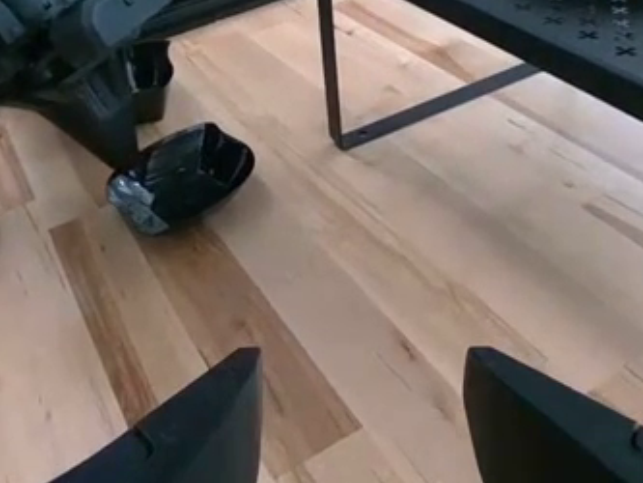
Prompt: How long is the teardrop plate located at <190, 170> physically? Measure in meters.
Response: 0.084 metres

Prompt: Depth reading at the teardrop plate located at <190, 170>? Measure in meters.
Response: 0.371 metres

